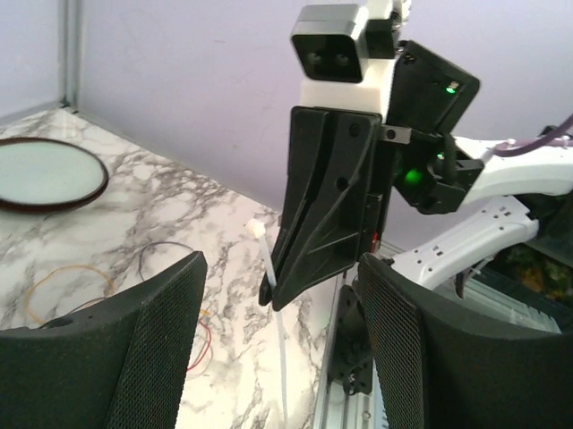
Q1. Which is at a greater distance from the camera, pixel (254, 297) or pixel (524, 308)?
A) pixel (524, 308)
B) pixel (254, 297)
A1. A

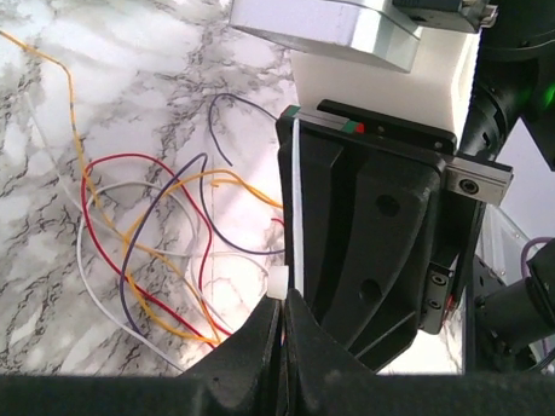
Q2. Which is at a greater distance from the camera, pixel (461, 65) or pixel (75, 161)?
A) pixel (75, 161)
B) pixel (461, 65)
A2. A

